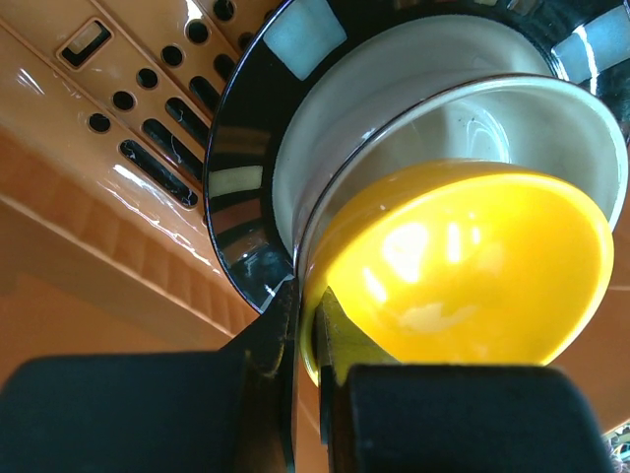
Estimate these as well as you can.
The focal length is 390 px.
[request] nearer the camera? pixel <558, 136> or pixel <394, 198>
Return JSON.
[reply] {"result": "pixel <394, 198>"}
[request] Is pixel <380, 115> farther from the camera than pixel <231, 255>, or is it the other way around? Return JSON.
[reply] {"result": "pixel <231, 255>"}
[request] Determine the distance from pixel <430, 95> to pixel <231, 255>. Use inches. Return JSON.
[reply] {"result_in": 4.6}
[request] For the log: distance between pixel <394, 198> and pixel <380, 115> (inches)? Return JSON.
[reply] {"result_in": 1.3}
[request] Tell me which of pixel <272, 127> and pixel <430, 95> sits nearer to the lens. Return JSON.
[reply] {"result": "pixel <430, 95>"}
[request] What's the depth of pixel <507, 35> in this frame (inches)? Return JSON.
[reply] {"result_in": 6.4}
